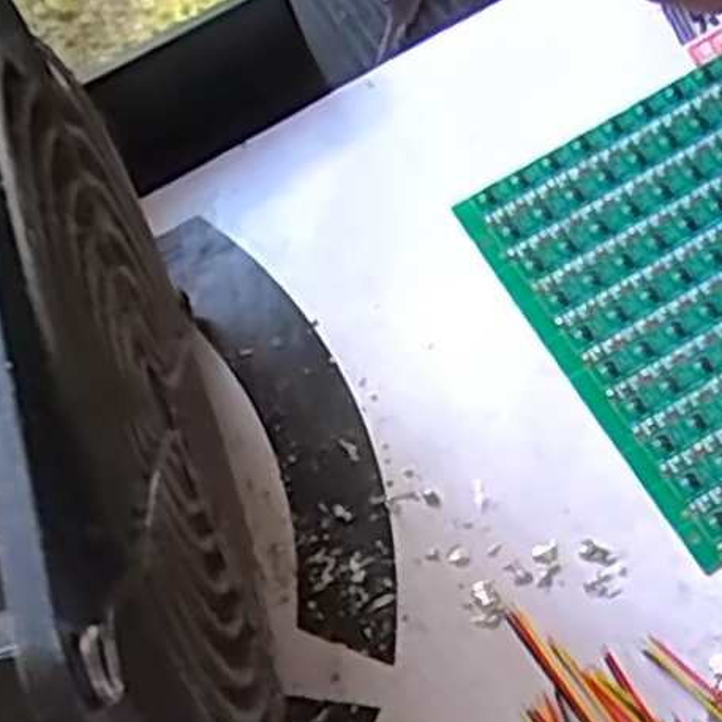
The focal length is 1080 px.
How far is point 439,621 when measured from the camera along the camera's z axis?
0.696 ft

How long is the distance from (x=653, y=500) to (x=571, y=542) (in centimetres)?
1.9

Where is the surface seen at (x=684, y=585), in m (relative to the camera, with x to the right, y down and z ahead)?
(0.064, 0.044, 0.206)

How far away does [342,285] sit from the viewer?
0.822 feet

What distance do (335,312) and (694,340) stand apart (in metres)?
0.080

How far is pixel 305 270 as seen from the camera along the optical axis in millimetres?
253

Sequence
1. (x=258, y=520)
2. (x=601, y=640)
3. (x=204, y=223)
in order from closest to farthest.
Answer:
(x=601, y=640) → (x=258, y=520) → (x=204, y=223)

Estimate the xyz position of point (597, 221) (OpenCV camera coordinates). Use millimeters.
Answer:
(53, -31, 242)

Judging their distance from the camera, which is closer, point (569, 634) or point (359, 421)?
point (569, 634)

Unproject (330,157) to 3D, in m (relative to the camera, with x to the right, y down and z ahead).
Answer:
(-0.006, -0.048, 0.264)

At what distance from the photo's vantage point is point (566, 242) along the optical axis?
24.2cm

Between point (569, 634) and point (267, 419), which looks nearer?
point (569, 634)

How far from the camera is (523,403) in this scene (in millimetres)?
230

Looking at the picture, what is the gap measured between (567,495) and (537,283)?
4.9cm

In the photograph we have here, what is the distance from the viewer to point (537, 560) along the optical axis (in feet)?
0.701

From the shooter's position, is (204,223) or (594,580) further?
(204,223)

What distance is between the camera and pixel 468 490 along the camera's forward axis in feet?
0.732

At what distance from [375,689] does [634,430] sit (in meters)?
0.075

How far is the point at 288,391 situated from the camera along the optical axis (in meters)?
0.241

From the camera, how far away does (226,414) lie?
0.240m

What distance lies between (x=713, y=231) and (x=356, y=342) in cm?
8.3

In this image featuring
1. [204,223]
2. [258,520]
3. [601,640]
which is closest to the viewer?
[601,640]
